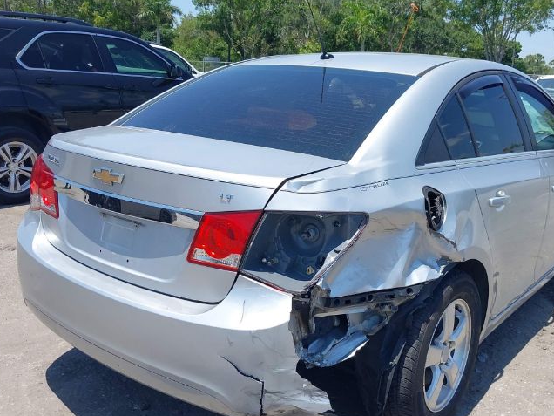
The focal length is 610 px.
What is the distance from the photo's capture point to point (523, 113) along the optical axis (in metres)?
3.71

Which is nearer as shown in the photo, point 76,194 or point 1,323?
point 76,194

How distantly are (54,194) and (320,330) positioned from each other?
1.40 m

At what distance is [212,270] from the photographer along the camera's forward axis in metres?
2.25

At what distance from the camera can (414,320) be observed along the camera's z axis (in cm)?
251

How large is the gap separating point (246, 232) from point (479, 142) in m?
1.60

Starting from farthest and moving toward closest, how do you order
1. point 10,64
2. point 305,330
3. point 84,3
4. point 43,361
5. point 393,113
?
point 84,3, point 10,64, point 43,361, point 393,113, point 305,330

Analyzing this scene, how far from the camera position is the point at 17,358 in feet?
11.5

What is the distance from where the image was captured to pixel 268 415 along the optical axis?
2.18m

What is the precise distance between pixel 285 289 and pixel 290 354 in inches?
9.0

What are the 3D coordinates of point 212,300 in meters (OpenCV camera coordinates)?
(-0.23, 0.33, 2.24)

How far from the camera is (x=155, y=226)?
2.39 metres

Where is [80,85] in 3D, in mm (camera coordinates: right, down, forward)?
(-2227, -1396, 7135)

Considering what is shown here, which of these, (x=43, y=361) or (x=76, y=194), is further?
(x=43, y=361)

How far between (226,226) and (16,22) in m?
5.67

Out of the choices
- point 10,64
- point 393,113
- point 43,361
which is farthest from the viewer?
point 10,64

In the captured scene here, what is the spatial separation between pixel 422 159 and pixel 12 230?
443 centimetres

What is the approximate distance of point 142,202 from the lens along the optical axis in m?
2.39

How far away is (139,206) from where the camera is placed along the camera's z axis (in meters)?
2.40

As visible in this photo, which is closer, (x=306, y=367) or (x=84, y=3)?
(x=306, y=367)

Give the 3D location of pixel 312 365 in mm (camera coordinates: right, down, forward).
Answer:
(128, 571, 2217)

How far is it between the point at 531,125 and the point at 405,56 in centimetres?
95

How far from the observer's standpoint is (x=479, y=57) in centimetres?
5870
